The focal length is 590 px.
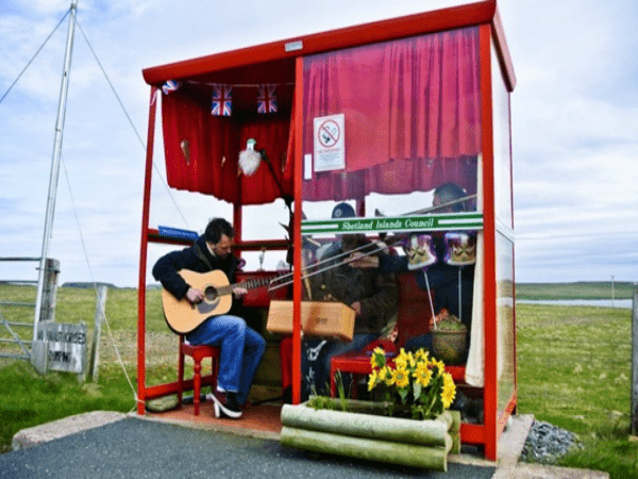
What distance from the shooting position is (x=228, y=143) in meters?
6.71

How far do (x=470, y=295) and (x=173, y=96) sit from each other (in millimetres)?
3581

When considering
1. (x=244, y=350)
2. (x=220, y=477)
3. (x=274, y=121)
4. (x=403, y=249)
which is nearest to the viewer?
(x=220, y=477)

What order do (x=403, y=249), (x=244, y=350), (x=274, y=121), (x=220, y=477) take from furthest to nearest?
(x=274, y=121), (x=244, y=350), (x=403, y=249), (x=220, y=477)

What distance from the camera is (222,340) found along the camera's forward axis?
522 centimetres

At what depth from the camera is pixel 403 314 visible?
15.1ft

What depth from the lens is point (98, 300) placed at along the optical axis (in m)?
7.65

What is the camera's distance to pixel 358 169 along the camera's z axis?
4566mm

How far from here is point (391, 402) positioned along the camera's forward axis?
13.3 ft

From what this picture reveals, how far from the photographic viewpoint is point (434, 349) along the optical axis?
13.8 ft

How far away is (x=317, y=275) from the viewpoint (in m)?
4.62

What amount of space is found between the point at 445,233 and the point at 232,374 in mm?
2263

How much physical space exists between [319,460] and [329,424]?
0.28 metres

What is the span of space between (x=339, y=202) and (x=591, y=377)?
6.30 meters

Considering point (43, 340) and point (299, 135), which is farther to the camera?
point (43, 340)

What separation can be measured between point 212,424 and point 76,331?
3.26 meters

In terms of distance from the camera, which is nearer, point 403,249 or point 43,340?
point 403,249

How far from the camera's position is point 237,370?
5.15m

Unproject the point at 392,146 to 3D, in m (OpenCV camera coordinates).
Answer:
(0.56, -0.70, 4.44)

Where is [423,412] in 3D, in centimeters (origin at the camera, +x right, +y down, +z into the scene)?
(69, 113, 385)

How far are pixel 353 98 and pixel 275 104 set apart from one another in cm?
178

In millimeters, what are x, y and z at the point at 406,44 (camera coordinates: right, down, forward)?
(662, -1473, 4436)

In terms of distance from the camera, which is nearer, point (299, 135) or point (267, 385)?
point (299, 135)
